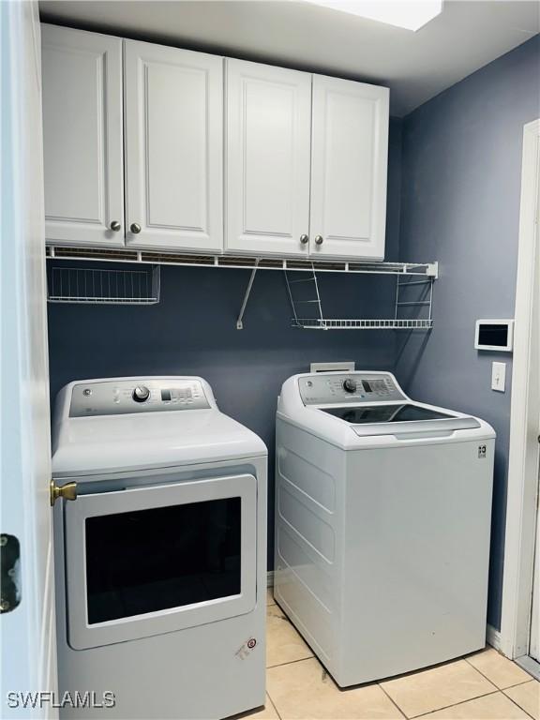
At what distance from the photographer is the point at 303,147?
6.81 feet

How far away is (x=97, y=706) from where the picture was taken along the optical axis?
1.48 meters

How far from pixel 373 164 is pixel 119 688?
216 centimetres

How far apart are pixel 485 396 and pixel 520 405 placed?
0.64 ft

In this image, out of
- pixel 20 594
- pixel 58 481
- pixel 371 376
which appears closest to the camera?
pixel 20 594

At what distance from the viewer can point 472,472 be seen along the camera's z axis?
1.96m

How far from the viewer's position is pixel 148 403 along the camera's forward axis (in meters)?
2.04

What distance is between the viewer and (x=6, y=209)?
1.58ft

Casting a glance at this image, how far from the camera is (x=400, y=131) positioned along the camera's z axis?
8.77 feet

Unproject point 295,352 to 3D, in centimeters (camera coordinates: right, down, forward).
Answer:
(13, -4, 256)

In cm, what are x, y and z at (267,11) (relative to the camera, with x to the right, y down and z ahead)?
(-1, -119, 172)

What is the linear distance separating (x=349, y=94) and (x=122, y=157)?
100 centimetres

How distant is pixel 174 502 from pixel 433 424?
1.01 meters

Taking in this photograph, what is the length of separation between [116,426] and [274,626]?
121 centimetres

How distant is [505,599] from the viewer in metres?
2.03

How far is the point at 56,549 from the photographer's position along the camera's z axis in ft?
4.61

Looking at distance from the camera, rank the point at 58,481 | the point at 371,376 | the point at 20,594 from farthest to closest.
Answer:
the point at 371,376 > the point at 58,481 > the point at 20,594

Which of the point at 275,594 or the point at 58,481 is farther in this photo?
the point at 275,594

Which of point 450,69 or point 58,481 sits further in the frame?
point 450,69

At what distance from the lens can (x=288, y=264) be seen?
7.54 feet

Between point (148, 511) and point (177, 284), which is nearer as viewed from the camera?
point (148, 511)

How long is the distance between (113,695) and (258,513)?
67 centimetres

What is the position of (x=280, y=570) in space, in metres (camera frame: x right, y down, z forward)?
(0.05, 1.01, 2.43)
